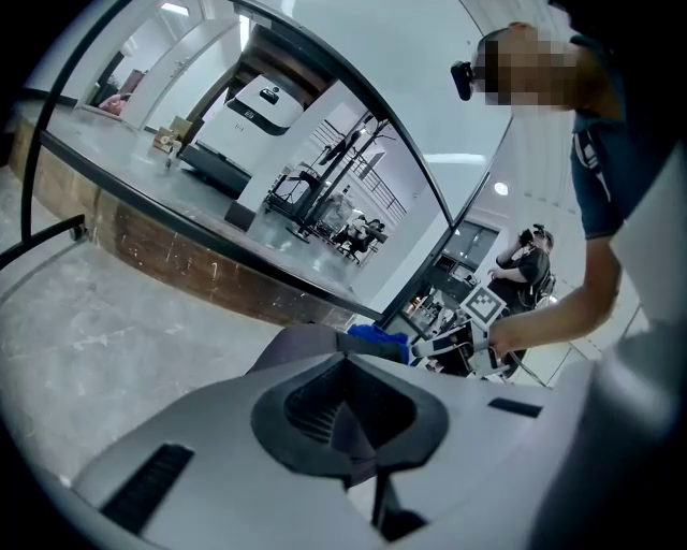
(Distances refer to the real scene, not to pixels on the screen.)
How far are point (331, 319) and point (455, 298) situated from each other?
0.934 metres

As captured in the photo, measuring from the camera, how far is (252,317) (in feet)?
2.304

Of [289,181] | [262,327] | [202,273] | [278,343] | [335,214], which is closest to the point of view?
[278,343]

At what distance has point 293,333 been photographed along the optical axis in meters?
0.235

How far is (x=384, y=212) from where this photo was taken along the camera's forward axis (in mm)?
4176

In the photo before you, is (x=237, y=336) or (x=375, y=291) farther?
(x=375, y=291)

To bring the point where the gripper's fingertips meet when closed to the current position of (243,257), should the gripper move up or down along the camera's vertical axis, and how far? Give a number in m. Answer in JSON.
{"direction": "up", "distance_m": 0.088}

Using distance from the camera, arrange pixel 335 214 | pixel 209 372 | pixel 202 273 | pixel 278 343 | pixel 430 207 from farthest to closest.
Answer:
pixel 335 214, pixel 430 207, pixel 202 273, pixel 209 372, pixel 278 343

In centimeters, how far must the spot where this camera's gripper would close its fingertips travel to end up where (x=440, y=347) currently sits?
25.4

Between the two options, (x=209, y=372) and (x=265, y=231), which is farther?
(x=265, y=231)

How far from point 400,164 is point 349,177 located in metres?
1.492

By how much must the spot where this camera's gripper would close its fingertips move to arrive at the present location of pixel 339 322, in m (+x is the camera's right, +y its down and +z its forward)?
(-0.028, 0.238, 0.847)

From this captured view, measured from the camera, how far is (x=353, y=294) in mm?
1052

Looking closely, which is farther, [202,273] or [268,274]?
[202,273]

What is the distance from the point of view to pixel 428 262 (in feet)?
1.809

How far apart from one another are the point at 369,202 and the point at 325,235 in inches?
57.94

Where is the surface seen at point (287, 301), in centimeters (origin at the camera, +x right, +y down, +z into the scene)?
(-26.3, 12.6, 73.6)

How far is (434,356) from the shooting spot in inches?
11.29

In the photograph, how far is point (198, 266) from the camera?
1.638ft

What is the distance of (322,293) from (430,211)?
83.7 centimetres

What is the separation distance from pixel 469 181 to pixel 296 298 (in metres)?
0.863

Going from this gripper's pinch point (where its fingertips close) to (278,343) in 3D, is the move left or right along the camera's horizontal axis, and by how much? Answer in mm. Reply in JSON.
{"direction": "left", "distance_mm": 106}

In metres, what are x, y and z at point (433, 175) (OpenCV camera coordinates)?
(0.253, -0.279, 0.380)

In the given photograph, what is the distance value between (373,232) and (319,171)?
5.325 ft

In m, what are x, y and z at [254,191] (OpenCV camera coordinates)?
(-0.409, -0.386, 0.653)

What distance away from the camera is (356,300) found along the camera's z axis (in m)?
0.988

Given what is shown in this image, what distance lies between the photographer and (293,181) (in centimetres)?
277.7
